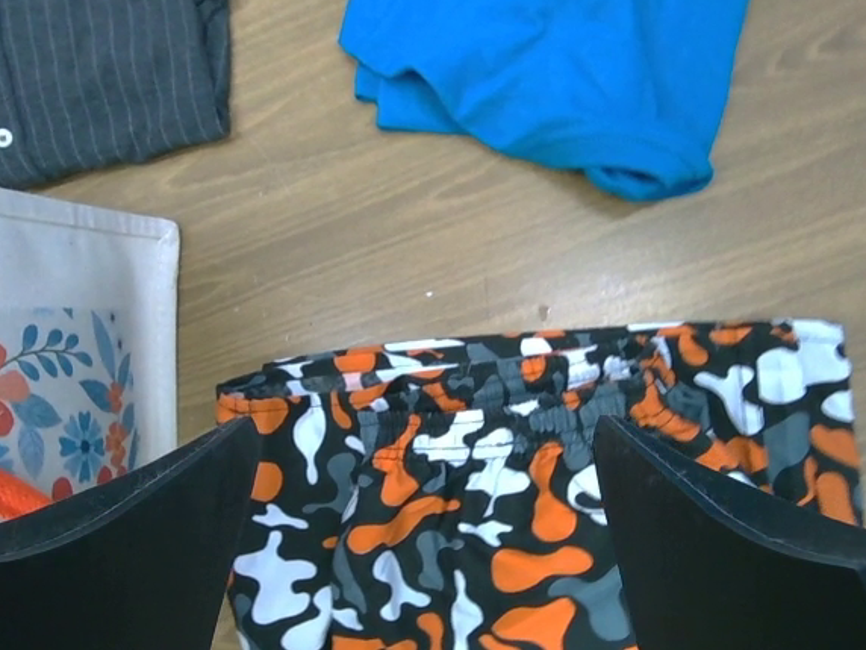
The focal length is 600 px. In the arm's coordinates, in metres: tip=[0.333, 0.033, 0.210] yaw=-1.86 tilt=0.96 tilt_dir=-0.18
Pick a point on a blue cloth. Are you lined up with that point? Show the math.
Blue cloth: at (598, 81)
Where the gripper would land if lowered vertically: (486, 414)
Error right in the picture ≈ 0.064 m
Error up in the picture ≈ 0.171 m
Picture right, in the arm's axes = (cos(yaw), sin(yaw)) = (cos(-1.86), sin(-1.86)) = (-0.285, -0.958)
Picture up, in the arm's axes = (-sin(yaw), cos(yaw)) = (0.958, -0.285)
Move = error right × picture right + error up × picture up = 0.064 × (-0.285, -0.958) + 0.171 × (0.958, -0.285) = (0.146, -0.110) m
New position = tip + move = (0.333, 0.033) + (0.146, -0.110) = (0.479, -0.077) m
Length of the move = √(0.146² + (-0.110)²) = 0.183 m
Lined up (within 0.02 m)? 0.183 ≥ 0.02, so no
